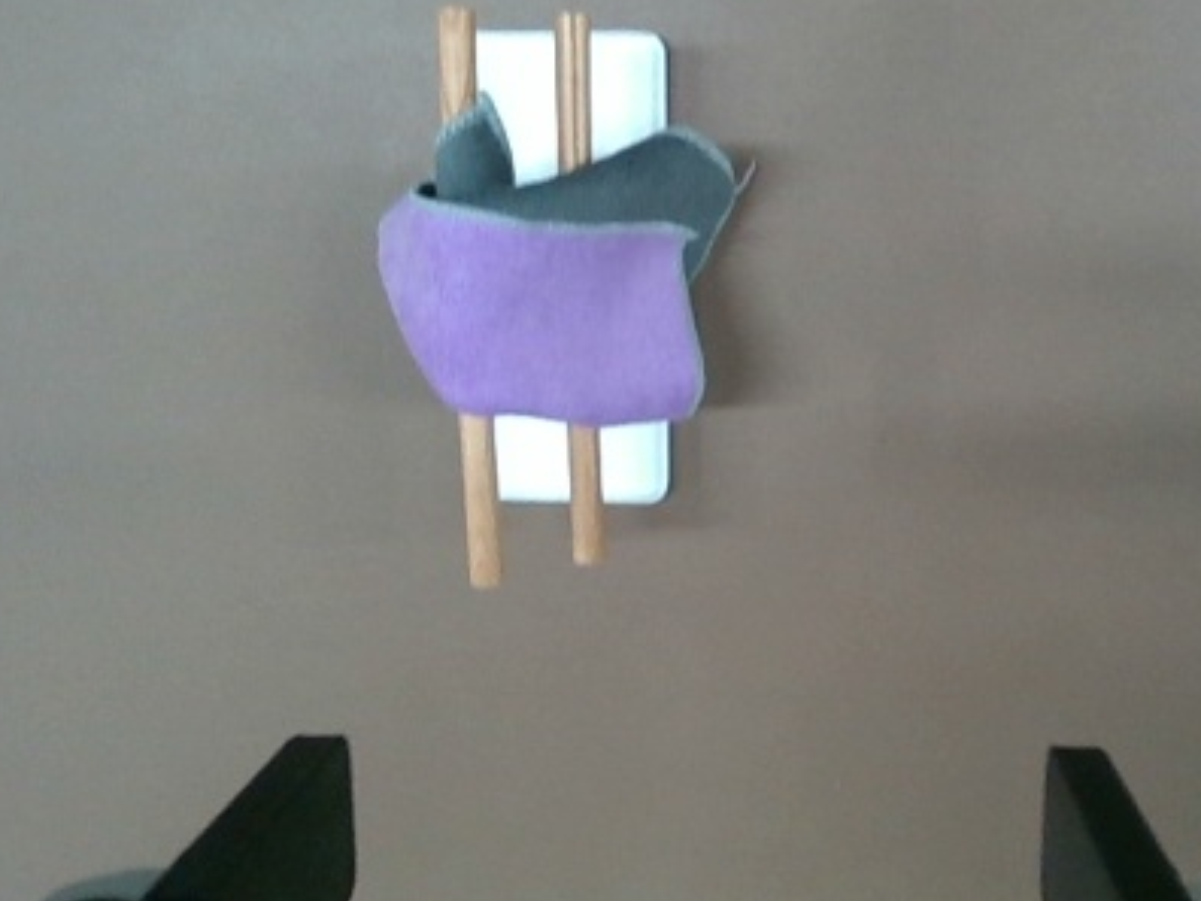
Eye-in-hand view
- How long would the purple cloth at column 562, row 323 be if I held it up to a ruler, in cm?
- It comes to about 12.9 cm.
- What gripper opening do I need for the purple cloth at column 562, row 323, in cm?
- About 7.8 cm.
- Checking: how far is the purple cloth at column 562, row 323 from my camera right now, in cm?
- I'd estimate 48.8 cm.
